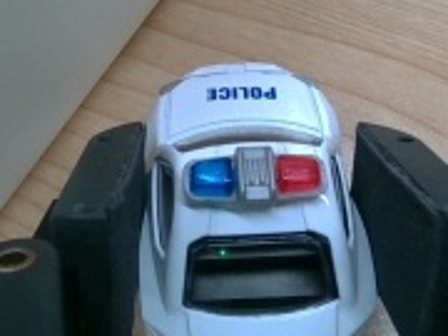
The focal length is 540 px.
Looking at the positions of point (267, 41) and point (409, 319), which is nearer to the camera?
point (409, 319)

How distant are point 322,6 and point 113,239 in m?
0.098

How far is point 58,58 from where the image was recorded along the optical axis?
112 mm

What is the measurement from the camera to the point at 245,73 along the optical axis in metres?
0.098

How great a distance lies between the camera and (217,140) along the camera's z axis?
0.088 m

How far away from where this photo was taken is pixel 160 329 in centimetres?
7.6

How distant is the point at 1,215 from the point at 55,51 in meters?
0.042

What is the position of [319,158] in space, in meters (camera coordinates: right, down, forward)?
(0.015, -0.002, 0.084)

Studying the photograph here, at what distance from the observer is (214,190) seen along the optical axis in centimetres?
7.8

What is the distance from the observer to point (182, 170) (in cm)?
8.1

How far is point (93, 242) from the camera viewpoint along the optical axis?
70 millimetres

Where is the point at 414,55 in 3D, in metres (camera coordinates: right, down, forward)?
(0.047, -0.028, 0.135)

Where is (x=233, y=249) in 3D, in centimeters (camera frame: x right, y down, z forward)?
(0.1, 1.2, 7.8)

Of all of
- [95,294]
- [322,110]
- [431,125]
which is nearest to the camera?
[95,294]

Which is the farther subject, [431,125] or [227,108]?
[431,125]

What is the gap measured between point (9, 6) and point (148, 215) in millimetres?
44

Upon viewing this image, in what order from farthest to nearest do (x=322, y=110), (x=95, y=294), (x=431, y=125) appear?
(x=431, y=125)
(x=322, y=110)
(x=95, y=294)

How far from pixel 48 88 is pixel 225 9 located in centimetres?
5.5

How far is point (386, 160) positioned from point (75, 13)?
0.068 m

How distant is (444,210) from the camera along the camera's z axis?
71 millimetres

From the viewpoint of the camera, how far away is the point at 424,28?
138mm

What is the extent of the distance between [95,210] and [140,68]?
7.4cm

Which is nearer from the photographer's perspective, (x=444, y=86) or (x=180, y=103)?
(x=180, y=103)
